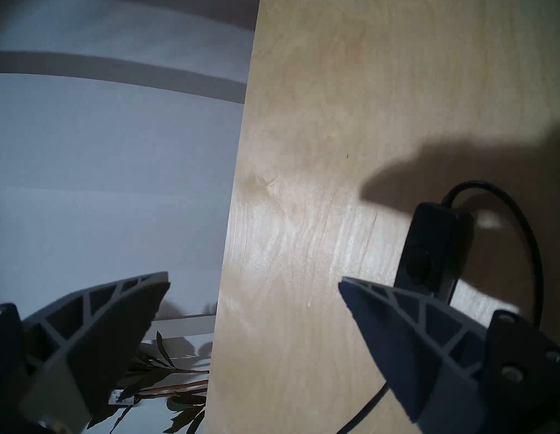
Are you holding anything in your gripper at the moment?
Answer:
No, my gripper is open and isn't holding anything.
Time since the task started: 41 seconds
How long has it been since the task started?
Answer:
41 seconds
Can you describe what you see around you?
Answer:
I'm looking down at a pale wooden surface with a small black box on a black cable lying on it, near one of my gripper fingers. Beyond the edge of the wood there is a plain grey-white area, with some dark leaves and thin stems near the bottom. My two dark gripper fingers are visible at the lower left and lower right.
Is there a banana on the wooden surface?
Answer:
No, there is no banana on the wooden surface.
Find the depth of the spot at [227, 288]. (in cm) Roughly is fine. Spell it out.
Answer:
forty centimetres
